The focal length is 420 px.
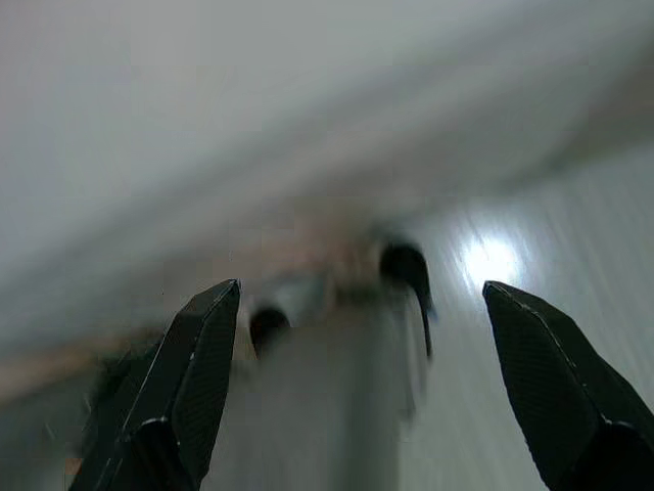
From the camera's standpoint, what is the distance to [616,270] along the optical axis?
1.917ft

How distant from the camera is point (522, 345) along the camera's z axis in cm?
9.1

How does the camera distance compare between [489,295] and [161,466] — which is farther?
[489,295]

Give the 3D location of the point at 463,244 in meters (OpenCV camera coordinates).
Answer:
(0.203, 0.008, 0.624)

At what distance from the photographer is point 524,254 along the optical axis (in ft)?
2.00

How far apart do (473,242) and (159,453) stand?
606 mm

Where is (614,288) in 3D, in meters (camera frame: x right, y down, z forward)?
(0.403, 0.069, 0.581)

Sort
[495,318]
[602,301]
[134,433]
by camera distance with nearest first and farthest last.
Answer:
[134,433]
[495,318]
[602,301]

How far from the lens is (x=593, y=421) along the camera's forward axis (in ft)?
0.22

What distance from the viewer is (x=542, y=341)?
83 mm

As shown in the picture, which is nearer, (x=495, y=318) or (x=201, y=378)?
(x=201, y=378)

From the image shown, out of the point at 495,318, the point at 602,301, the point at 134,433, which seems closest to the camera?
the point at 134,433

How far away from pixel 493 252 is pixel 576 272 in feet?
0.38

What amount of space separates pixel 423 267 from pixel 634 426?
0.57 m

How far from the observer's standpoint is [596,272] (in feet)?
1.93

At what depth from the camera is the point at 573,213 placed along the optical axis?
0.60m

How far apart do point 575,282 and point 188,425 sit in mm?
640

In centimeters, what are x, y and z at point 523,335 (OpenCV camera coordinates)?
(4.3, 2.1, 9.1)

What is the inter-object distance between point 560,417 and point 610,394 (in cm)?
1.1

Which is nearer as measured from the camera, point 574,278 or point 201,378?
point 201,378

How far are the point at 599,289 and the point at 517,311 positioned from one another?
0.60 metres

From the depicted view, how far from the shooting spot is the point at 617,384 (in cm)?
7.0

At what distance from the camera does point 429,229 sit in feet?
1.96
